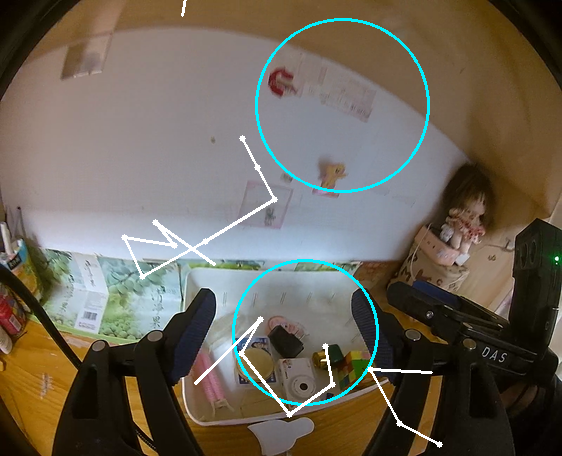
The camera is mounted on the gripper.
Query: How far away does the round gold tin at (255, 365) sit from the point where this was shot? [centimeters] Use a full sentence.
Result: From the lens, the round gold tin at (255, 365) is about 25.9 centimetres away.
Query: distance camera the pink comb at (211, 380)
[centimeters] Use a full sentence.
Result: The distance between the lens and the pink comb at (211, 380) is 23.6 centimetres.
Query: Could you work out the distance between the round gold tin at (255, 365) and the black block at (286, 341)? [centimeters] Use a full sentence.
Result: The vector from the round gold tin at (255, 365) to the black block at (286, 341) has a length of 7.2 centimetres.
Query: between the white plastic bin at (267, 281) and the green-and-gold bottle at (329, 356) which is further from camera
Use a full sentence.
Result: Checking the white plastic bin at (267, 281) against the green-and-gold bottle at (329, 356), the farther from the camera turns out to be the white plastic bin.
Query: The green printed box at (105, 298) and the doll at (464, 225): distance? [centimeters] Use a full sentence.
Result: Taking depth into account, the green printed box at (105, 298) and the doll at (464, 225) are 79.7 centimetres apart.
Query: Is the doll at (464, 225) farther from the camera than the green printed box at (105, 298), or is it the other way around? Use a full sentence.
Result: Between the doll at (464, 225) and the green printed box at (105, 298), the object deeper in the scene is the doll.
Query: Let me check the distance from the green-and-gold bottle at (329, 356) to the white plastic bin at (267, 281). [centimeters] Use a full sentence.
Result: The vector from the green-and-gold bottle at (329, 356) to the white plastic bin at (267, 281) has a length of 17.3 centimetres.
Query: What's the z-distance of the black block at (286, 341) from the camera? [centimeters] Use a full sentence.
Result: The camera is separated from the black block at (286, 341) by 31.6 centimetres.
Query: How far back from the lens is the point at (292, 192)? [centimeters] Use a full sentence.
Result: The z-distance from the camera to the point at (292, 192) is 32.2 centimetres.
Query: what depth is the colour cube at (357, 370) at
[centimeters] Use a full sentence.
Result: The camera sees the colour cube at (357, 370) at a depth of 26.9 centimetres.
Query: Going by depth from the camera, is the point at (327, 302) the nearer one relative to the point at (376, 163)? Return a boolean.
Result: false
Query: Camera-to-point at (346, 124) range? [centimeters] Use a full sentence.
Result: The camera sees the point at (346, 124) at a depth of 28.3 centimetres.
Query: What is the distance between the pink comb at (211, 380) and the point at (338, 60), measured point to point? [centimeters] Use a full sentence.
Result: Measured point to point, the pink comb at (211, 380) and the point at (338, 60) are 48.1 centimetres apart.
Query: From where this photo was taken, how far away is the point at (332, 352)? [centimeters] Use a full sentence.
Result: The distance from the camera to the point at (332, 352) is 31.4 centimetres.
